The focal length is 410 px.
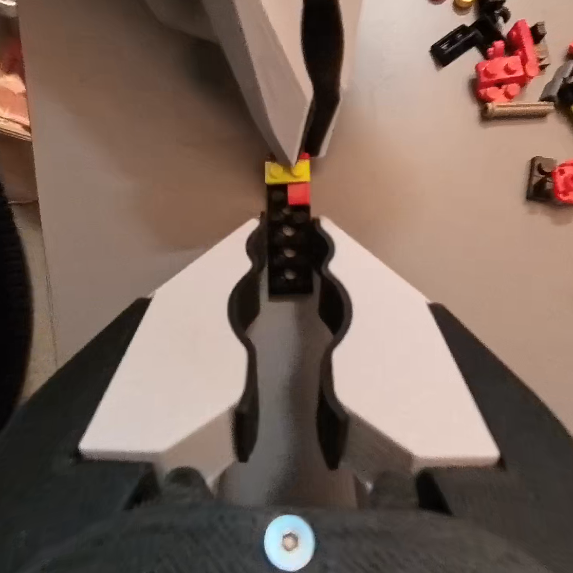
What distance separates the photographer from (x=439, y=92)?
0.155 metres

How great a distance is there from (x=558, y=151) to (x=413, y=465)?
0.480ft

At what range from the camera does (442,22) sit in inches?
6.09

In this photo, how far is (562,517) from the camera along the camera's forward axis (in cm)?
5.8

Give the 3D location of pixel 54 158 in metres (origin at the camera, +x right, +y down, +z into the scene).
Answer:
(-0.089, -0.050, 0.157)

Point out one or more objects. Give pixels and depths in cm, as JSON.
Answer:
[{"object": "black studded plate", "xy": [289, 257], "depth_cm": 15.0}, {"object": "yellow plate", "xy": [287, 173], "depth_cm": 14.6}]

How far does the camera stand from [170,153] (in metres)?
0.157

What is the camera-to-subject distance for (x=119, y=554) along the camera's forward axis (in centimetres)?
5.2

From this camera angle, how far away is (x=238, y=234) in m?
0.118

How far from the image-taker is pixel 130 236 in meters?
0.157

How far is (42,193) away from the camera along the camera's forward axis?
0.515 feet

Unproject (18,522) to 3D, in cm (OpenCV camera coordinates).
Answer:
(-3.6, 3.1, 5.8)
